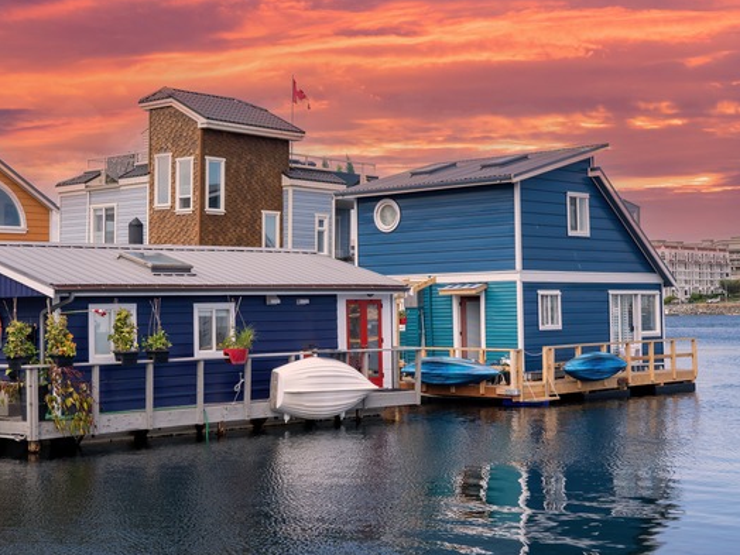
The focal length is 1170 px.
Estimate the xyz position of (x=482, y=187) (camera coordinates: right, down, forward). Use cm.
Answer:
(363, -293, 3798)

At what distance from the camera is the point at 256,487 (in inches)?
767

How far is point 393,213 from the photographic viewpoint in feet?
135

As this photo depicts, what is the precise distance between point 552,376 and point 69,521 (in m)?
21.0

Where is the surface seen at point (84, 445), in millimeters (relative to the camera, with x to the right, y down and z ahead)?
(-6131, 3603, 24982)

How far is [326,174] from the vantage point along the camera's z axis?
2209 inches

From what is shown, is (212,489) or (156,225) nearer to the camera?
(212,489)

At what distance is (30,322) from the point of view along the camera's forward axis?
2520 cm

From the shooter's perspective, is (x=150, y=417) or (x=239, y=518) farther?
(x=150, y=417)

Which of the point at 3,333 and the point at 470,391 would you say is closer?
the point at 3,333

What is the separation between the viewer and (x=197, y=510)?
17486 mm

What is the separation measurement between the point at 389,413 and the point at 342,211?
30394mm

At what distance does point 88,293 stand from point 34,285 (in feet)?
3.76

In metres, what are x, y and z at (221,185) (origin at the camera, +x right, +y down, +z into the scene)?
(-6.41, -3.95, 50.17)

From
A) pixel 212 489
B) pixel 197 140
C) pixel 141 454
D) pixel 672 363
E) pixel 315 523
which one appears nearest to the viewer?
pixel 315 523

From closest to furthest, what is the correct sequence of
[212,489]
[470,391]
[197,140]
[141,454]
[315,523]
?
[315,523], [212,489], [141,454], [470,391], [197,140]

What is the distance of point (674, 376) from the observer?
133ft

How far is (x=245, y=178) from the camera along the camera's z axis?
51.2 meters

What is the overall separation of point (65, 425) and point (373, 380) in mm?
10211

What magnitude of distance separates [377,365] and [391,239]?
977 centimetres

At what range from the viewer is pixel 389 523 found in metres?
16.5

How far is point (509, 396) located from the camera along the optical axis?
1346 inches

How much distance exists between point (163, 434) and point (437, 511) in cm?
1080
